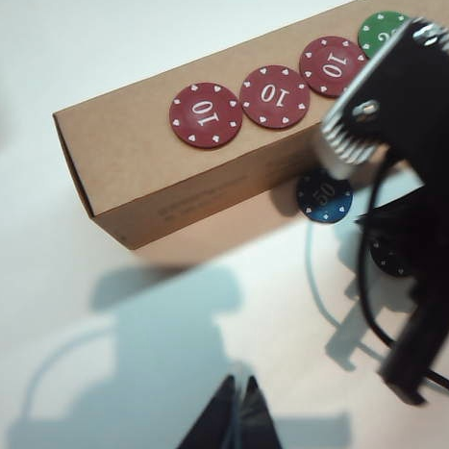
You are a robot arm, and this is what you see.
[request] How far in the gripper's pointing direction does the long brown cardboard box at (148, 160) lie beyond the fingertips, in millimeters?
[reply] 148
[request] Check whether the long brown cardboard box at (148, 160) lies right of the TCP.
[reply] no
